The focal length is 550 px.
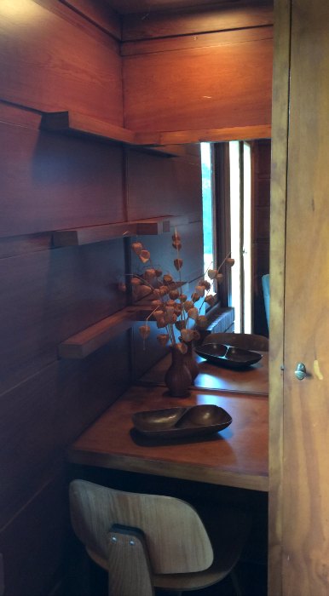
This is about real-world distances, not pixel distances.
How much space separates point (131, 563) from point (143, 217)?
112 centimetres

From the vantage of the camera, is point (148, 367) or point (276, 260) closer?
point (276, 260)

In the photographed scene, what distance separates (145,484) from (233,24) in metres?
1.54

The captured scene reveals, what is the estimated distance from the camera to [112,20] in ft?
5.75

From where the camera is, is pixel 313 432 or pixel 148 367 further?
pixel 148 367

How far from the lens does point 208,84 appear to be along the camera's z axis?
5.92 ft

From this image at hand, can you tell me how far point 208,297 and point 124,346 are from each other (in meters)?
0.34

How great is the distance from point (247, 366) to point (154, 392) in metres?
0.36

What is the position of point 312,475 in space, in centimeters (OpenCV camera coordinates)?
(35, 42, 131)

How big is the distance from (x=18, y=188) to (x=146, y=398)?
0.93 metres

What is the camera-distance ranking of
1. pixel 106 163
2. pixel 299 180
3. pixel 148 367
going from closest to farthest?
1. pixel 299 180
2. pixel 106 163
3. pixel 148 367

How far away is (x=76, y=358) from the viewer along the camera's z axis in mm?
1488

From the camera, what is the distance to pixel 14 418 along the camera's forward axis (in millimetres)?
1281

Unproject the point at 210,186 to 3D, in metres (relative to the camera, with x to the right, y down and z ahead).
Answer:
(0.16, -0.39, 1.92)

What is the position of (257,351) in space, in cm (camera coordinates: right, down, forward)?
(33, 19, 198)

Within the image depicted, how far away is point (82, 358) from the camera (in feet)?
5.16

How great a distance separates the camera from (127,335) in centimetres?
196

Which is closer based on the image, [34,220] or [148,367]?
[34,220]

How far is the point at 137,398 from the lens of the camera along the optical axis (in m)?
1.91

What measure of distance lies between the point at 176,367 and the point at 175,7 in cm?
117

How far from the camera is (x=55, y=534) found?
150 centimetres

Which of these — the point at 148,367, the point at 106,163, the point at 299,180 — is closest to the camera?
the point at 299,180

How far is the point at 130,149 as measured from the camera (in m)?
1.87
